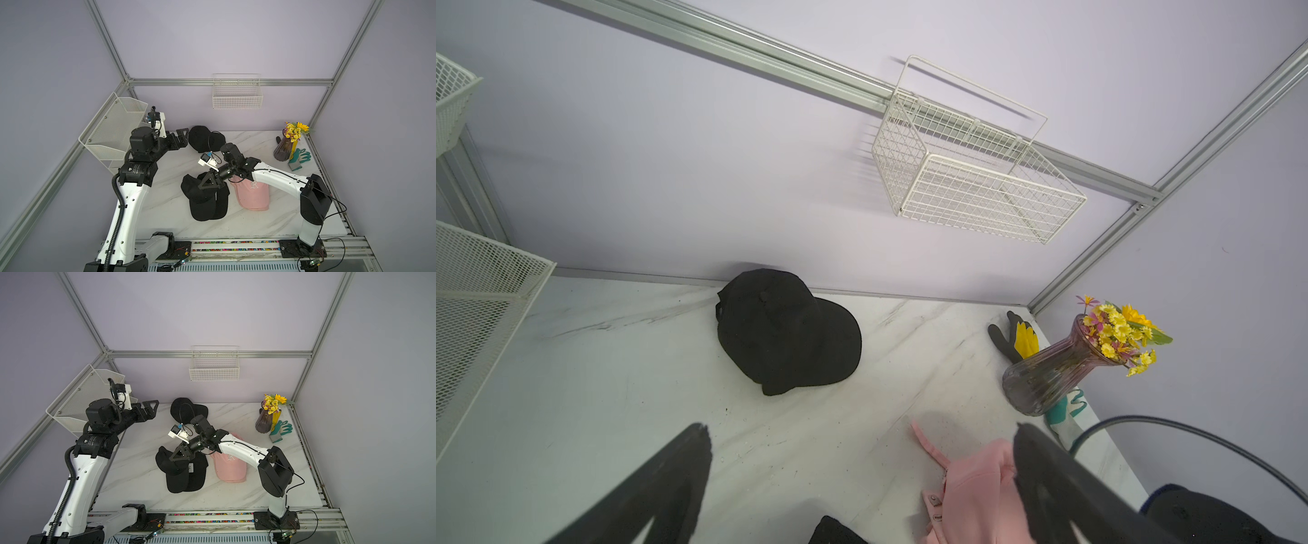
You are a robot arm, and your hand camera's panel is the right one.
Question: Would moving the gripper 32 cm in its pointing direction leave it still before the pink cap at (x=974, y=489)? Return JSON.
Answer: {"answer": false}

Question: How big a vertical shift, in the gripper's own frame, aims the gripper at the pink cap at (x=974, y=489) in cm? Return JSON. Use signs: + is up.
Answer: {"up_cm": -35.0}

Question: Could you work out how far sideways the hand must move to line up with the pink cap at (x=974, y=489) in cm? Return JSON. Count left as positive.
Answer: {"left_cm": -14.7}

